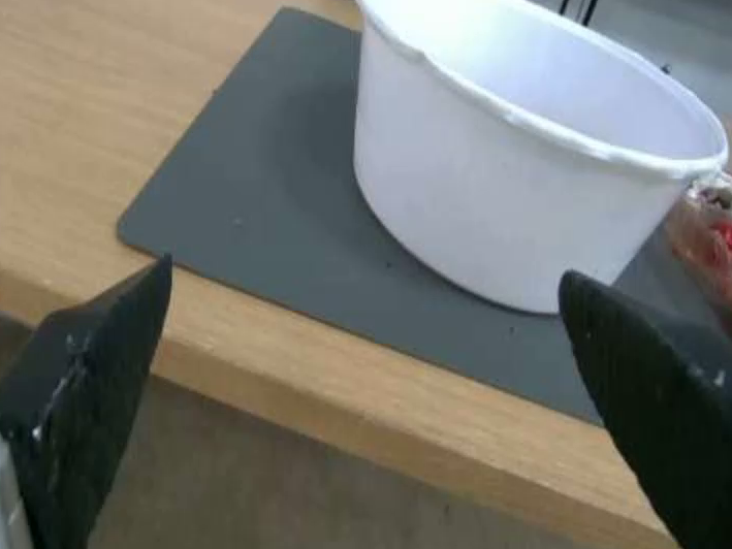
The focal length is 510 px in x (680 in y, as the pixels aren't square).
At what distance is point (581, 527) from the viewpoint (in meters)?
0.236

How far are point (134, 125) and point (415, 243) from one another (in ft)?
0.616

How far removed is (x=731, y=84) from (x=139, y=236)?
3590mm

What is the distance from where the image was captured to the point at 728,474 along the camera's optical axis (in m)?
0.080

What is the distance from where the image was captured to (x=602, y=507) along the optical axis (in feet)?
0.751

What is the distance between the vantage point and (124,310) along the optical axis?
9.8 cm

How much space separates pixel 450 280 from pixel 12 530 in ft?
0.794

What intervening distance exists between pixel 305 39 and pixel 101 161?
266 millimetres

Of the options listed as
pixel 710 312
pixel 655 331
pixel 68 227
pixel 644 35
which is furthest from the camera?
pixel 644 35

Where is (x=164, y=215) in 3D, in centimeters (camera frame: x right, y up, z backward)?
(-10.9, 2.4, -26.4)

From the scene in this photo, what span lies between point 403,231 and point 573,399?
11.0cm

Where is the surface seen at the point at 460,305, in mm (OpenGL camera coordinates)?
(52, -13, -286)

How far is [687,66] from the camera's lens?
2.984 m

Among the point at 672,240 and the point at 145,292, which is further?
the point at 672,240

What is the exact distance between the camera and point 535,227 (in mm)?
258

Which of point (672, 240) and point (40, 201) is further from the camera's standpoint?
point (672, 240)

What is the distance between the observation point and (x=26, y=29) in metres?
0.357

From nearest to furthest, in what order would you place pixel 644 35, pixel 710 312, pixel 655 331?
1. pixel 655 331
2. pixel 710 312
3. pixel 644 35

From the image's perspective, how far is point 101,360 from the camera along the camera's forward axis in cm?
8.9

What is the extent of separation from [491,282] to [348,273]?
0.256 ft

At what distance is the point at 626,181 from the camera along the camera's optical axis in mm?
242

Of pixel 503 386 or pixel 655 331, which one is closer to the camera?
pixel 655 331

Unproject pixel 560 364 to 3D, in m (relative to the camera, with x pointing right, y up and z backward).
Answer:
(0.103, -0.036, -0.277)
